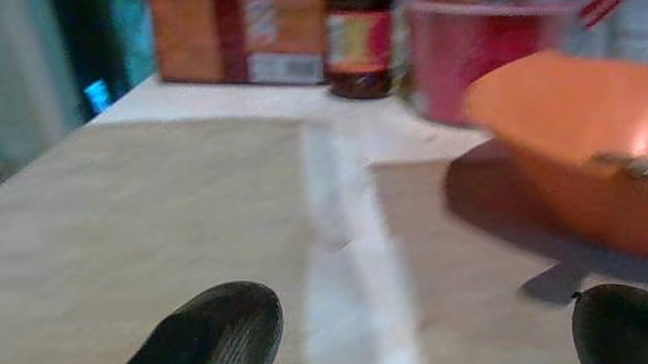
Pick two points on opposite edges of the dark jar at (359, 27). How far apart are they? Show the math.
Real size ≈ 5.6 cm
Opposite edges: (326, 27), (390, 27)
Size in pixels = 390 - 326 = 64 px
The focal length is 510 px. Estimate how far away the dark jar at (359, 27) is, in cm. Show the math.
Distance = focal length · real size / size in pixels = 510 · 5.6 / 64 = 44.6 cm
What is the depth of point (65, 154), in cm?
32.6
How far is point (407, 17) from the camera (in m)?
0.382
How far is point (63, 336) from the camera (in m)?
0.178
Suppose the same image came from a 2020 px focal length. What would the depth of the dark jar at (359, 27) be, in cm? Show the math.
Distance = focal length · real size / size in pixels = 2020 · 5.6 / 64 = 176.8 cm
